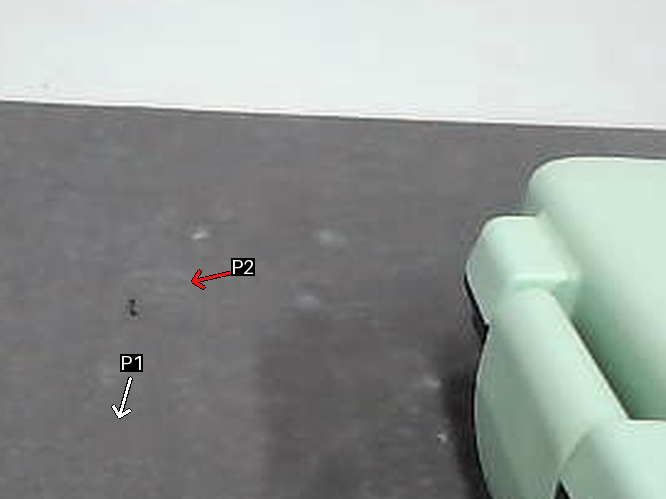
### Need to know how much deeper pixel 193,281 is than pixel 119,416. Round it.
10 cm

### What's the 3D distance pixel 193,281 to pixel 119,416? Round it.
11 cm

